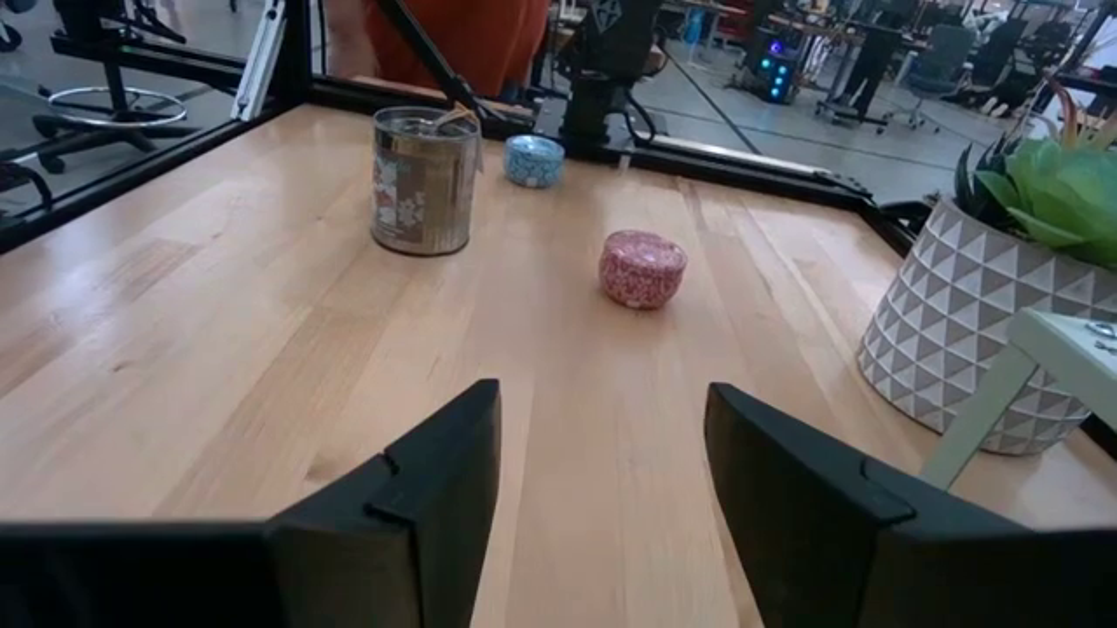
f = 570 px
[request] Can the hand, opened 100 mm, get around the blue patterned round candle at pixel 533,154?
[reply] Yes.
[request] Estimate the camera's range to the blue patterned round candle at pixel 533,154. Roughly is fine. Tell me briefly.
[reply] The blue patterned round candle at pixel 533,154 sits 57 cm from the camera.
